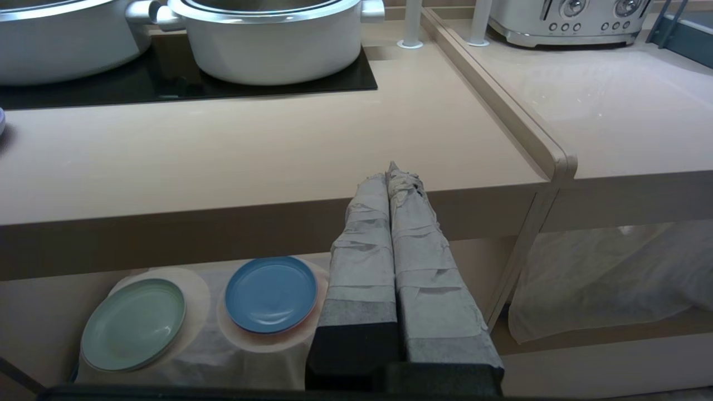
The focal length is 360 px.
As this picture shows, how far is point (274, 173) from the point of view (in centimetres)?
42.2

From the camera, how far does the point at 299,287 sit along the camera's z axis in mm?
774

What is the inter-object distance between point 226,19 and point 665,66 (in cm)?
78.9

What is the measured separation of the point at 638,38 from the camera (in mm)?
792

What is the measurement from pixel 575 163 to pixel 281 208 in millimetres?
336

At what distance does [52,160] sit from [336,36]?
1.426 feet

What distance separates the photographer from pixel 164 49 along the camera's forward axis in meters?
0.730

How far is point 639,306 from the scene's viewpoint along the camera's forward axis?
810 millimetres

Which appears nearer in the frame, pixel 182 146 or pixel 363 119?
pixel 182 146

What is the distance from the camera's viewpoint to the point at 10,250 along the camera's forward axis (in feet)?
1.235

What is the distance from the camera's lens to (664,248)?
2.373ft

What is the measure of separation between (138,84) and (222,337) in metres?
0.490

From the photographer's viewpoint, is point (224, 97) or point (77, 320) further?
point (77, 320)

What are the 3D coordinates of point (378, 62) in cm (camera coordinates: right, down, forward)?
(3.5, -26.8, 68.2)

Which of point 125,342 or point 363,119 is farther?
point 125,342

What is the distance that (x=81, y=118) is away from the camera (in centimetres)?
52.8

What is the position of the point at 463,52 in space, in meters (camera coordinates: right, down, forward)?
(0.190, -0.277, 0.655)

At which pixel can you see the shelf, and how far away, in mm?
[33,311], 621 mm
